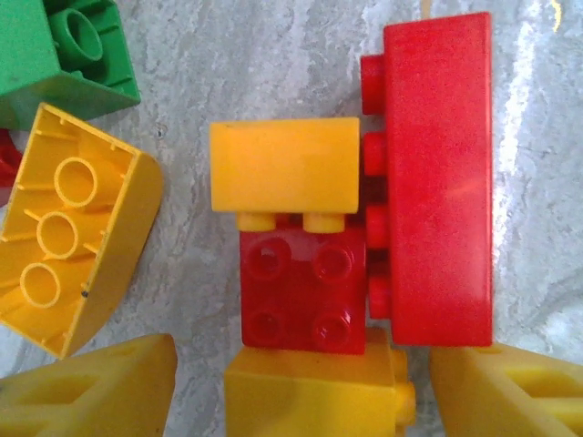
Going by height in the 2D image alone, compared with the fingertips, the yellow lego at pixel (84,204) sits higher.
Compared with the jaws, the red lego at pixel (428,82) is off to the right.
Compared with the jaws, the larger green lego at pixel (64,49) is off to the left.
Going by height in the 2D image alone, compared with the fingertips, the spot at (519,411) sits lower.
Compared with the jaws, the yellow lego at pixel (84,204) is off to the left.
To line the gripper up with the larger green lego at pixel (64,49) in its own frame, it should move 6 cm left and 7 cm up.
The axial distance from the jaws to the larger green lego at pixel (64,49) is 3 cm.
